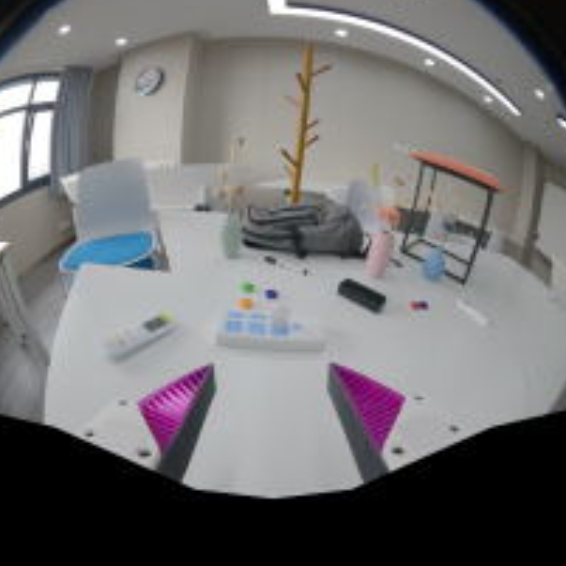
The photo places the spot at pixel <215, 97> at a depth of 7 feet.
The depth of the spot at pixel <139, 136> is 7 feet.
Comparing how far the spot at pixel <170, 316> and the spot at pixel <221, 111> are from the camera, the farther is the spot at pixel <221, 111>.
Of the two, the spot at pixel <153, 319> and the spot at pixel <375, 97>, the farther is the spot at pixel <375, 97>.
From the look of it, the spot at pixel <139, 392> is 1 foot from the camera.
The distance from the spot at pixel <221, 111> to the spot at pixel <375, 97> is 6 feet.
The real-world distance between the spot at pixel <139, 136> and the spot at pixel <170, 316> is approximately 9 feet.
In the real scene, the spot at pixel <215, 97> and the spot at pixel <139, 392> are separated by 10 feet, point to point.
